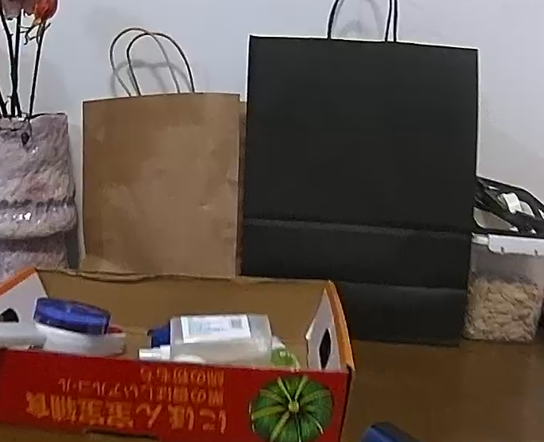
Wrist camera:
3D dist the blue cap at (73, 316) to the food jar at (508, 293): 472 mm
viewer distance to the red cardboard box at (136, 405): 400 mm
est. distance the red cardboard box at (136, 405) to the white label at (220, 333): 98 mm
